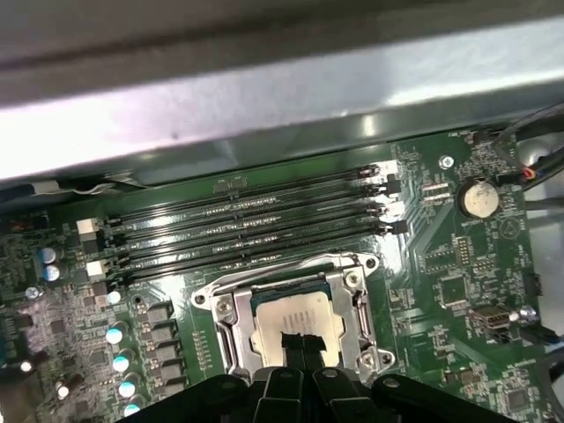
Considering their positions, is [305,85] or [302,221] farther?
[302,221]

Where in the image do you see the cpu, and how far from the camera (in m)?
(296, 324), 0.185 m

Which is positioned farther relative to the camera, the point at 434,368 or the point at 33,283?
the point at 434,368

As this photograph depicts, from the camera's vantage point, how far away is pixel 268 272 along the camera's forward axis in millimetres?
187

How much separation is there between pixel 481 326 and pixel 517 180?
8.6 cm

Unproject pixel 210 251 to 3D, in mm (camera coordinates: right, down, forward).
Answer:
(-37, 19, 186)

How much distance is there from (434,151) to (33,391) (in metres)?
0.25

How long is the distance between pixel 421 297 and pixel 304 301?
0.07 metres

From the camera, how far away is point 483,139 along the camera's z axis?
195 mm

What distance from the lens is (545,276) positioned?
219 mm

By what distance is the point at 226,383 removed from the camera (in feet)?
0.33

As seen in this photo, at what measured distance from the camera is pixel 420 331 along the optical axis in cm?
19.9

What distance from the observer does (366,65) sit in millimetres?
37

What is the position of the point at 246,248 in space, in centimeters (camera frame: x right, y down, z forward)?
(-1.8, 1.7, 18.7)

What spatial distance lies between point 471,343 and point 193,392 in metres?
0.17

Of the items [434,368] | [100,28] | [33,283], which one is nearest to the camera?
[100,28]

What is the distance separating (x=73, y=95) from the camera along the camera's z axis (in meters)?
0.04

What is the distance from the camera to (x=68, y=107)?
0.04 m
